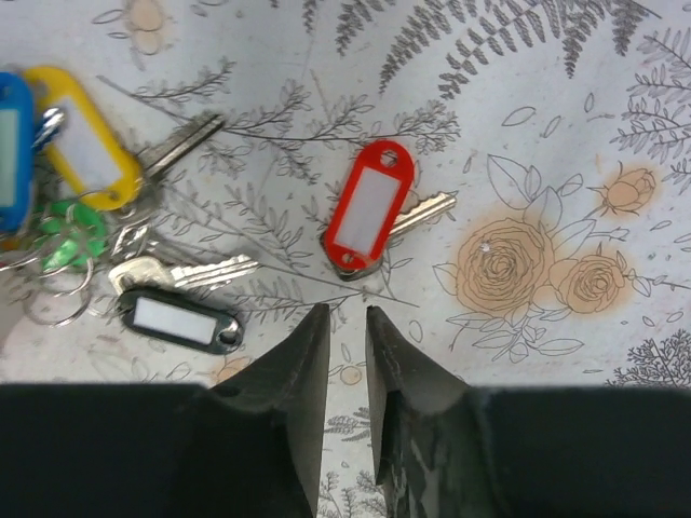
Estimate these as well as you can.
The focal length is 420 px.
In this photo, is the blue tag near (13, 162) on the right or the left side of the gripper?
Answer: Left
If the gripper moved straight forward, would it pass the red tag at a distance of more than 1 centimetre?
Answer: Yep
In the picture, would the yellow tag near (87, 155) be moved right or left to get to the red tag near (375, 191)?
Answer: Right
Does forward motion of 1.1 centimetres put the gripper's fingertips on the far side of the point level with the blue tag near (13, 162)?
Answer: Nope
